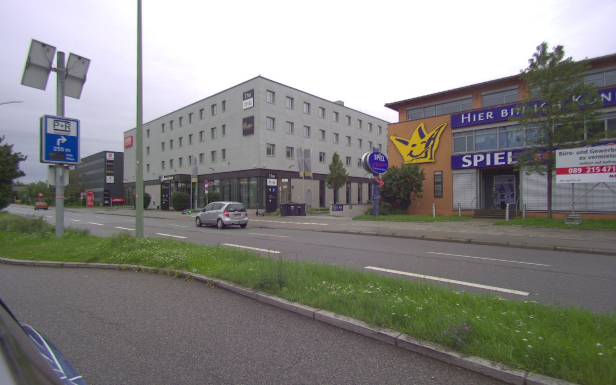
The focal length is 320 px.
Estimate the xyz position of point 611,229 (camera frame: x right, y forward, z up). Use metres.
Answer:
(12.26, 12.75, -1.47)

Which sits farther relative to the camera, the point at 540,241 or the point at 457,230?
the point at 457,230

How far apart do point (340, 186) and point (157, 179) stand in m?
35.8

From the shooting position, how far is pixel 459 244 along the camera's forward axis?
11389mm

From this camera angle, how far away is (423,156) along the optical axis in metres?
26.4

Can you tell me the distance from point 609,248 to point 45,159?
1754 cm

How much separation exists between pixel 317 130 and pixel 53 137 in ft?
119

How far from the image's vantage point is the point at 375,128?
56.1 m

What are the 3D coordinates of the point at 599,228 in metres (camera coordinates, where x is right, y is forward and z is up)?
(12.08, 13.04, -1.48)

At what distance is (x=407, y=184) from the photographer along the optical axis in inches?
968

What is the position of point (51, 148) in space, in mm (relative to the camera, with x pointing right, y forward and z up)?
(-8155, 10355, 1354)

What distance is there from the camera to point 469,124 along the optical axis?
24.0 metres

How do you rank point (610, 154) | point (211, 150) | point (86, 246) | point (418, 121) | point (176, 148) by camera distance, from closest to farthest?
1. point (86, 246)
2. point (610, 154)
3. point (418, 121)
4. point (211, 150)
5. point (176, 148)

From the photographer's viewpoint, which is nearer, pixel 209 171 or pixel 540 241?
pixel 540 241

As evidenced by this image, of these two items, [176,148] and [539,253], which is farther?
[176,148]

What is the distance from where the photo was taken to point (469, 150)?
2428cm

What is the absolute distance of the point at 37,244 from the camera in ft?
30.6

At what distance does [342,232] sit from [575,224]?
10071 millimetres

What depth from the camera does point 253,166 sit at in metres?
37.1

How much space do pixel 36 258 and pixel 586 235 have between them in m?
17.4

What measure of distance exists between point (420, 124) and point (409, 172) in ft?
16.8

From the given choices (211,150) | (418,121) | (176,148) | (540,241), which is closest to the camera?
(540,241)

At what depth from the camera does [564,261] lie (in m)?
7.97
